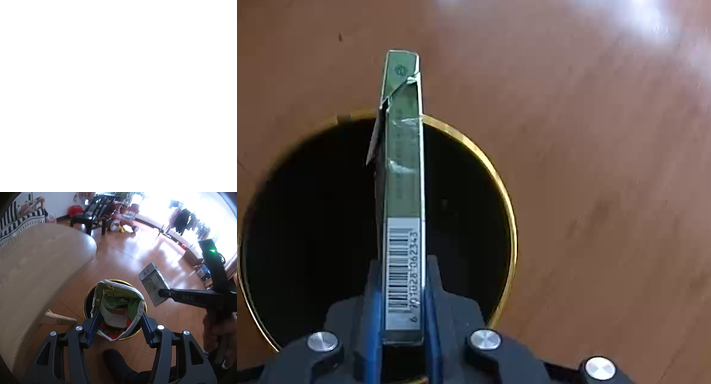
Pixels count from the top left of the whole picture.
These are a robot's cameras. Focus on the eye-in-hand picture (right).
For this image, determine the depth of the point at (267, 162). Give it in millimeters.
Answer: 597 millimeters
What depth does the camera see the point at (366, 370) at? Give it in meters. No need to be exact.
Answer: 0.07 meters
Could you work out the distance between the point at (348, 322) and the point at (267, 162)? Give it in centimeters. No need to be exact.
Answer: 62 centimeters
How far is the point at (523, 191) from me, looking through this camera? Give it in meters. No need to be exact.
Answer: 0.58 meters
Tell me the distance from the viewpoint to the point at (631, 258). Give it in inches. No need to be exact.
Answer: 22 inches
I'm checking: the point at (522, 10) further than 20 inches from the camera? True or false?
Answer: true
